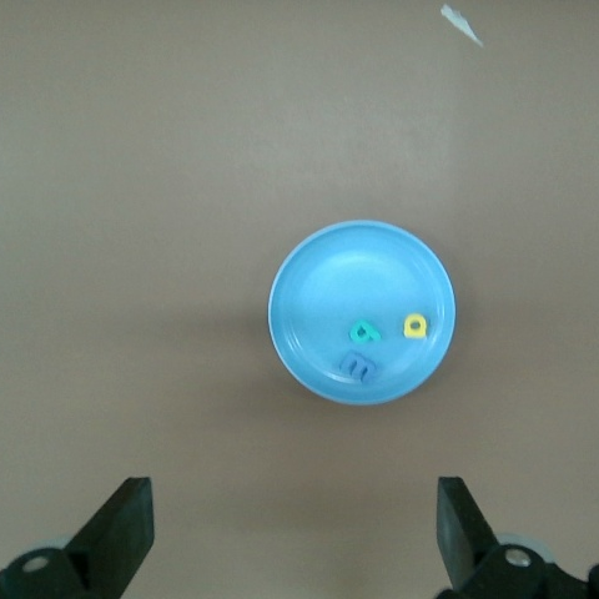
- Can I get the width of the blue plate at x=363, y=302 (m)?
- Just about 0.197 m.
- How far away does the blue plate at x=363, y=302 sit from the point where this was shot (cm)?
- Depth: 53.2 cm.
